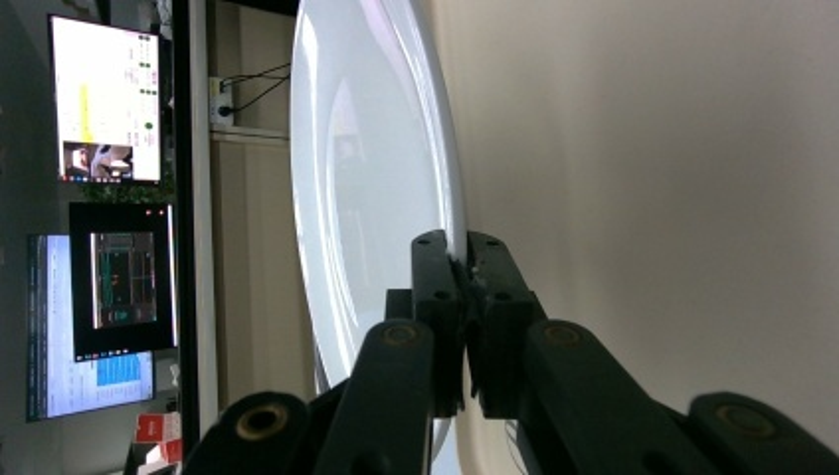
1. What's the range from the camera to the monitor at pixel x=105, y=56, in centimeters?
Approximately 161.9 cm.
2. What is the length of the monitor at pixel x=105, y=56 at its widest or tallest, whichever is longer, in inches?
It's 23.1 in long.
